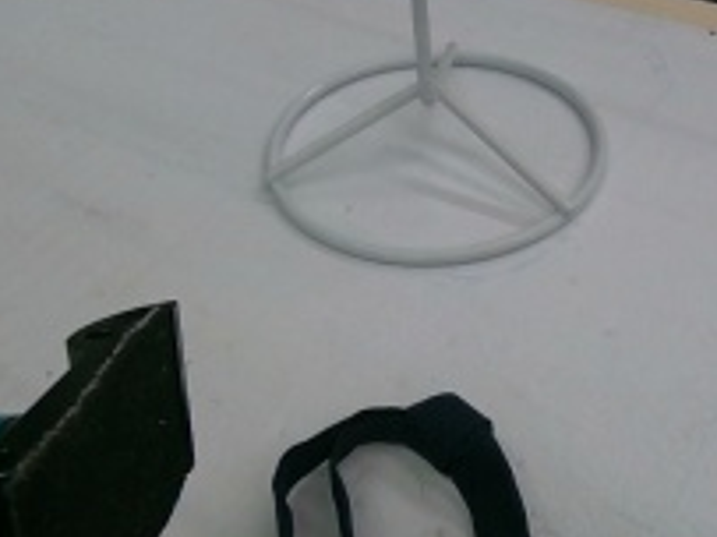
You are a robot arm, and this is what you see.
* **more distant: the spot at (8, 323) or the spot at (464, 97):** The spot at (464, 97).
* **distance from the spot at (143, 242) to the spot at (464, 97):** 0.151 m.
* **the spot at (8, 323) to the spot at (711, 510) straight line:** 0.232 m.
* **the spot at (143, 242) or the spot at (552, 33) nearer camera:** The spot at (143, 242).
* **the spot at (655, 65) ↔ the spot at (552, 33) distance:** 0.053 m.
